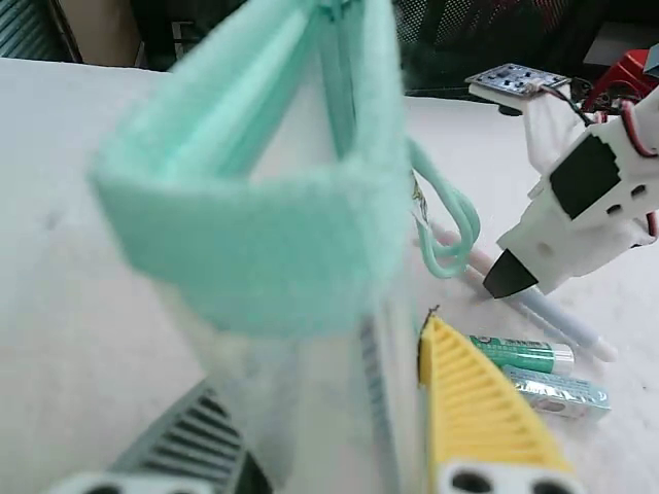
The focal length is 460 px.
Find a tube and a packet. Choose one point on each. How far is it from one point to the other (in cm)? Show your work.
Tube: pixel (520, 353), depth ≈ 27.1 cm
Packet: pixel (561, 392), depth ≈ 26.2 cm
Gap in the image plane ≈ 2.8 cm
Depth gap = 27.1 - 26.2 = 0.9 cm
Straight-line distance = √(gap in the image plane² + depth gap²) = √(2.8² + 0.9²) = 2.9 cm
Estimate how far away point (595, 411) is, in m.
0.258
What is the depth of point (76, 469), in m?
0.209
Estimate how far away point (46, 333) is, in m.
0.257
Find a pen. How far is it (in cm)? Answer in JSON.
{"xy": [556, 314], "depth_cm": 30.2}
